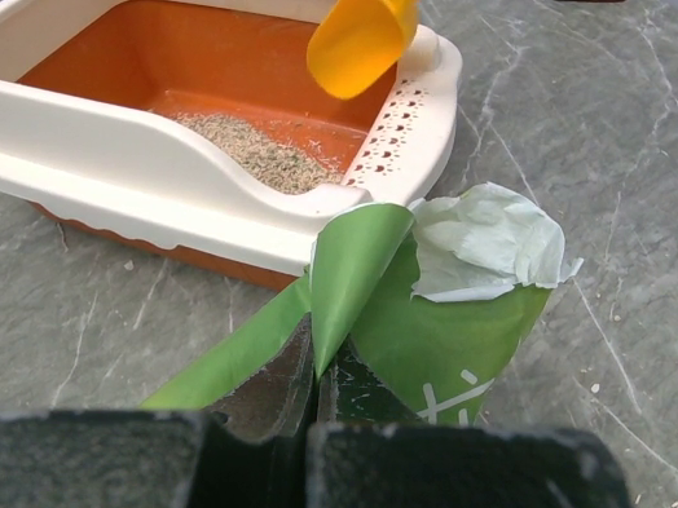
<question>Report the depth value at the surface at 285,256. A rough figure will do.</question>
<answer>It's roughly 31 cm from the lens.</answer>
<question>Is the surface at 582,381 farther from the camera than the surface at 186,92, or is it the other way around?</question>
<answer>Probably the surface at 186,92.</answer>
<question>How far from the camera would you say the surface at 601,179 is? A rough figure will do.</question>
<answer>It's roughly 49 cm from the lens.</answer>
<question>Estimate how far from the lens the surface at 580,292 is. A rough figure will do.</question>
<answer>The depth is 41 cm.</answer>
<question>Depth order question: does the surface at 321,282 come after the surface at 215,25 going away from the camera? Reply YES or NO.</question>
<answer>NO</answer>
<question>how far is the surface at 580,292 from the surface at 186,92 in real life
A rough figure will do.</question>
<answer>Around 47 cm.</answer>
